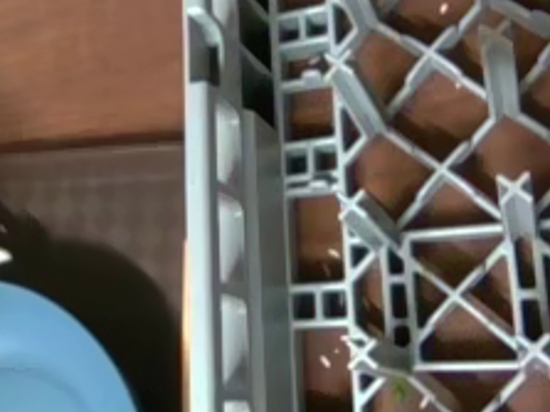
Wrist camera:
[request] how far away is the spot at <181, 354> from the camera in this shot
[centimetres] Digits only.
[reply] 38.9
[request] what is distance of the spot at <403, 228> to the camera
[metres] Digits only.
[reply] 0.366
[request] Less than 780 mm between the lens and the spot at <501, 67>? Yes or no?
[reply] yes
